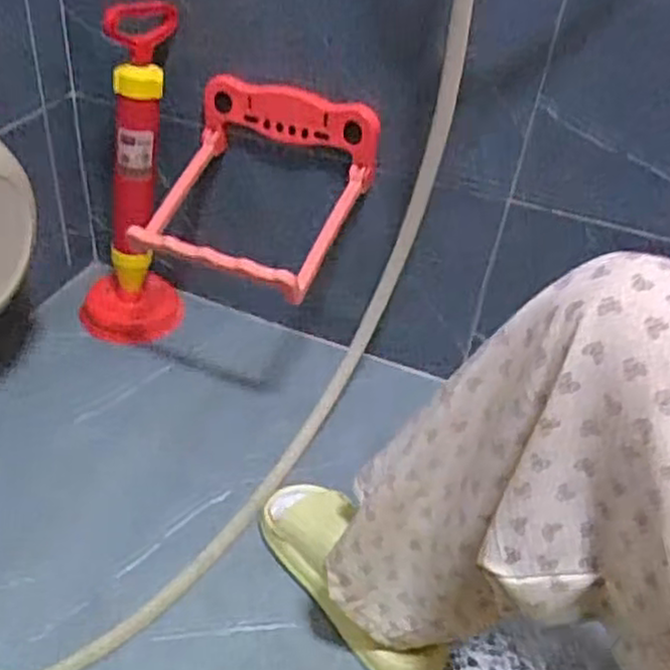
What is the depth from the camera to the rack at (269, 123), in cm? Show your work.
Edges: (311, 92), (217, 270)
Actual span parallel to the image plane ≈ 22.8 cm
Span in the image = √((311 − 217)² + (270 − 92)²) = 201 px
Focal length ≈ 750 px
Depth = focal length × actual span / span in the image = 750 × 22.8 / 201 = 85.1 cm
